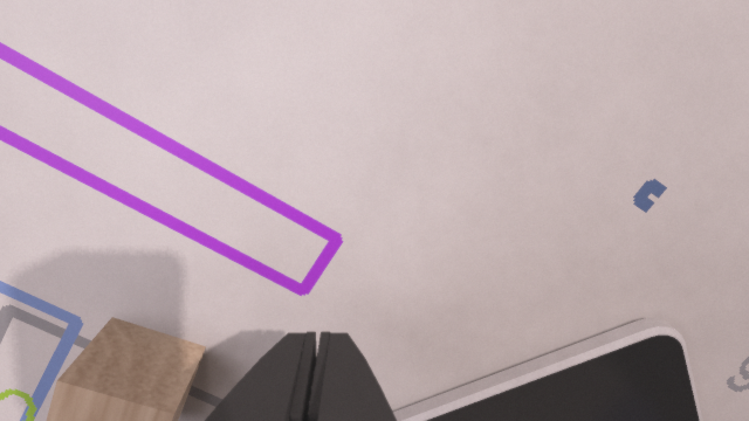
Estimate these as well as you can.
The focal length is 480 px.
Q1. Would lining up on the block mean heading right? Answer yes or no.
A1. no

Q2. How far are the fingers' ends from the point at column 385, row 220 (millimetres)? Just the number.
A2. 46

Q3. To line the hand up with the point at column 299, row 13, how far left or right, and how far up or down (millimetres)? Just the number. Use signs: + is right and up.
A3. -6, +73

Q4. Still short of the point at column 5, row 352 after the jaws advance 80 mm straight ahead? Answer yes or no.
A4. no

Q5. Still short of the point at column 299, row 13 after the jaws advance 20 mm straight ahead? Answer yes or no.
A5. yes

Q6. Is the point at column 5, row 352 found on the right side of the jaws from the camera's view? Answer yes or no.
A6. no

